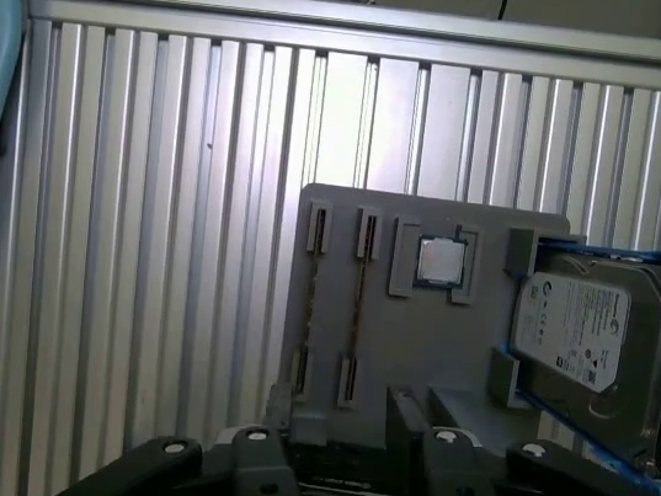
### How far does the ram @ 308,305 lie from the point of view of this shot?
363 mm.

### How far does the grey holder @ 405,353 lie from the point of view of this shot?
372 mm.

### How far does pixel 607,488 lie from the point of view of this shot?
96 mm.

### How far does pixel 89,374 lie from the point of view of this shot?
366 mm.

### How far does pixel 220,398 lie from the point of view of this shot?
374 mm.

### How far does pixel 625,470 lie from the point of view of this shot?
246 mm.

